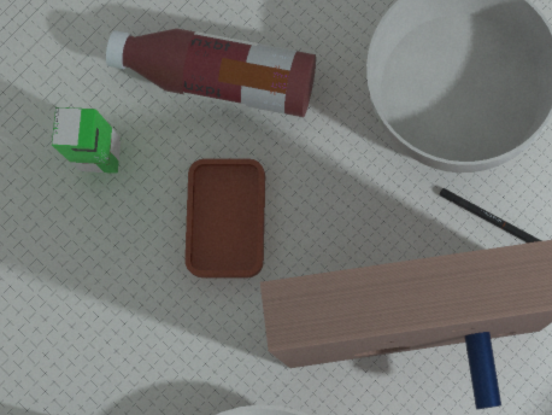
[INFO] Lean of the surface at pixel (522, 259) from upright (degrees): 90
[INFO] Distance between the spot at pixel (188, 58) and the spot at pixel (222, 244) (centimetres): 15
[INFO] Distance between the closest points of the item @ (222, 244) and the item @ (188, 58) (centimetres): 4
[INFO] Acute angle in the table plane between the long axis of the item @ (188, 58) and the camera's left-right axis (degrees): 12
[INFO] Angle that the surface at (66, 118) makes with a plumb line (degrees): 90
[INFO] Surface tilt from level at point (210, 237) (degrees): 0
